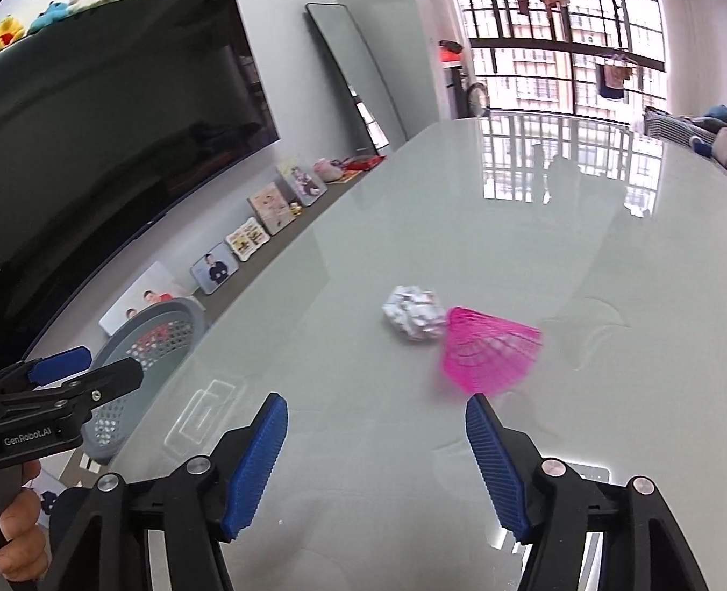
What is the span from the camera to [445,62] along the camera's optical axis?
2258mm

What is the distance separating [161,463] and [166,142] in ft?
3.39

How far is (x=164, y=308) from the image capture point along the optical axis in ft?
1.47

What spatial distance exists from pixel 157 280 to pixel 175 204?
25.7cm

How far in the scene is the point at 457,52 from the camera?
2.42 m

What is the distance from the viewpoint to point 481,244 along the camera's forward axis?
0.33 metres

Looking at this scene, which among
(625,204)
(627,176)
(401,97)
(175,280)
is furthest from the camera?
(401,97)

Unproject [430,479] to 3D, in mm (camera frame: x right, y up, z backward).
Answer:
(38, -104, -164)

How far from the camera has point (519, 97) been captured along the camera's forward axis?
9.669ft

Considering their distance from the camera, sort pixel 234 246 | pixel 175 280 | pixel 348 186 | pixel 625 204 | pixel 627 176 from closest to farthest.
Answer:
pixel 625 204
pixel 627 176
pixel 175 280
pixel 234 246
pixel 348 186

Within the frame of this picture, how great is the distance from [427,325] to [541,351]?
0.287 ft

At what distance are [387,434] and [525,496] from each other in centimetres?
14.2

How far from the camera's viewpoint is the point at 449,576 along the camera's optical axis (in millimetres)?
118

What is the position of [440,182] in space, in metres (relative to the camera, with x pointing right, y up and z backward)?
(0.116, 0.175, -0.480)

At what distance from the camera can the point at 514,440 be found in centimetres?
8.0

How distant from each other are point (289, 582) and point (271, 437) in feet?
0.40

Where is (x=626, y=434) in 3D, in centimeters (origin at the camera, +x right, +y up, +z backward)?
(16.5, -8.3, -14.4)

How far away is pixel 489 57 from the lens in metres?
2.78

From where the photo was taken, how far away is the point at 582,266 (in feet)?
0.88

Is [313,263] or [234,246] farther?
[234,246]

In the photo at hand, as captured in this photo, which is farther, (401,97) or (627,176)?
(401,97)

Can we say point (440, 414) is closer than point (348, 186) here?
Yes

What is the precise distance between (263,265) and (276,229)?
0.24 metres
